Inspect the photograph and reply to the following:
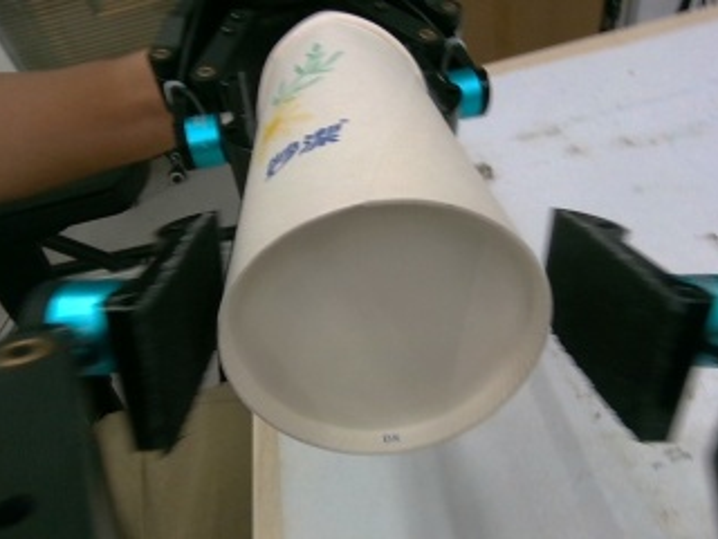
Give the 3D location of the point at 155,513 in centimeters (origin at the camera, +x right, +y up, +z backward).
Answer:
(-13.6, -16.3, -32.0)

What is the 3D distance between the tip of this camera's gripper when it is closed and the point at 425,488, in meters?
0.128

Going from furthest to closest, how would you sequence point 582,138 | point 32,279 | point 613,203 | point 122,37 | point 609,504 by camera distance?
1. point 122,37
2. point 32,279
3. point 582,138
4. point 613,203
5. point 609,504

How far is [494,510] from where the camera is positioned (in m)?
0.194

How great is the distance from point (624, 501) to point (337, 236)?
0.184 meters

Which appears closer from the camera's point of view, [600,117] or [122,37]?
[600,117]

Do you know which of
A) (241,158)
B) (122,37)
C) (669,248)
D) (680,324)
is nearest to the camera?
(680,324)

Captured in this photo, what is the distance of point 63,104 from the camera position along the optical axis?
0.288m

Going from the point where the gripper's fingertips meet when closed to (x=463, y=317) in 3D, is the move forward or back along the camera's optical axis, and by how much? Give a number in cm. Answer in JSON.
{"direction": "back", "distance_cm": 3.6}

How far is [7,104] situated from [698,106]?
0.495 m

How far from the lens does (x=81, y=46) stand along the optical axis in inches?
76.06

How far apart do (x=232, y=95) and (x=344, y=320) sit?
0.318 ft

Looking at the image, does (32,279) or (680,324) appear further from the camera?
(32,279)

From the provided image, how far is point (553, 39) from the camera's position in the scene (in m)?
1.792

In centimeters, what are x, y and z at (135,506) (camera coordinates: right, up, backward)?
(-15.2, -16.1, -32.5)

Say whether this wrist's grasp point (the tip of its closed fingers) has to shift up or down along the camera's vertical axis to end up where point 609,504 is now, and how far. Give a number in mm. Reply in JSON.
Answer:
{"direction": "down", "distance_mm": 83}

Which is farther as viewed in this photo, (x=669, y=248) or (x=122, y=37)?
(x=122, y=37)

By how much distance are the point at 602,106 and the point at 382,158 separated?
1.400 feet

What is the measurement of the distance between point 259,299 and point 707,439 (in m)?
0.210

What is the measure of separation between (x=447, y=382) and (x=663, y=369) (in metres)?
0.032

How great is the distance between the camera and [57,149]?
0.299 metres

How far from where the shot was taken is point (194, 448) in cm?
35.1

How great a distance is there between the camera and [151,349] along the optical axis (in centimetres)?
6.9

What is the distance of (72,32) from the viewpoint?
1.897 metres

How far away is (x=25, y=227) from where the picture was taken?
1.171ft

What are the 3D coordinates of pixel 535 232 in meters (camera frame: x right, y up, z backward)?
(0.113, 0.024, -0.316)

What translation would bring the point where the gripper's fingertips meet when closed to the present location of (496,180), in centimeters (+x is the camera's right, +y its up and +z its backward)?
(9.8, 7.3, -25.6)
